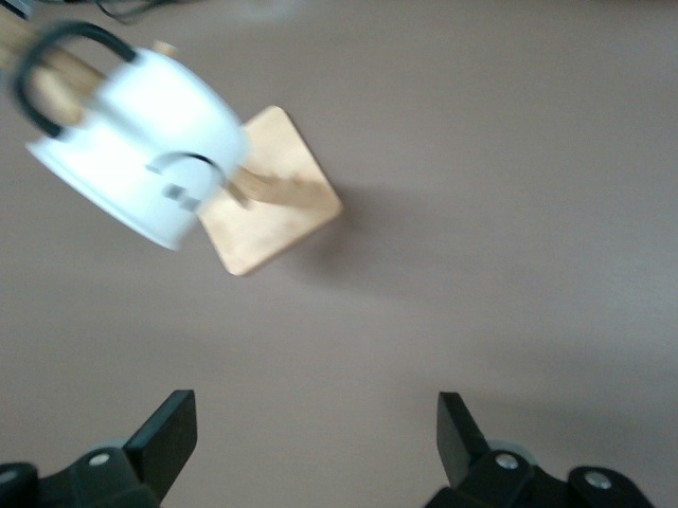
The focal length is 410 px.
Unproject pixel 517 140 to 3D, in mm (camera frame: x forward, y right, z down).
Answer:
(455, 195, -132)

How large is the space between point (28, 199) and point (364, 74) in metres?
0.519

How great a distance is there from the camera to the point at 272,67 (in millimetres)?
531

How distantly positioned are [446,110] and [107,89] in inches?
14.39

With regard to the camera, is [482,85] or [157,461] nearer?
[157,461]

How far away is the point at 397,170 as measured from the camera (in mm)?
482

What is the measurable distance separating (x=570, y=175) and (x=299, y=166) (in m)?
0.306

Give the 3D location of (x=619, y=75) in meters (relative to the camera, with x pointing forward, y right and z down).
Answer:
(0.438, 0.298, -0.197)

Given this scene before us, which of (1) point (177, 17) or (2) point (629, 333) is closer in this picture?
(2) point (629, 333)

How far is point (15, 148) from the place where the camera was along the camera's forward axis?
61.2cm

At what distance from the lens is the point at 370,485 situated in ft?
1.493

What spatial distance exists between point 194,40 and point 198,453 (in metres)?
0.545

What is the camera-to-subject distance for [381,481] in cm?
45.3

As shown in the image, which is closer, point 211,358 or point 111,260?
point 211,358

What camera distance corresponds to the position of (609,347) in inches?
16.37

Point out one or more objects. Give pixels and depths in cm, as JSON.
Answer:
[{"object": "cup", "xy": [138, 148], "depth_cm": 22.3}]

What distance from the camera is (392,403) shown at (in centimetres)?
45.8

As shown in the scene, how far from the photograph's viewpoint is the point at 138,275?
0.546 m
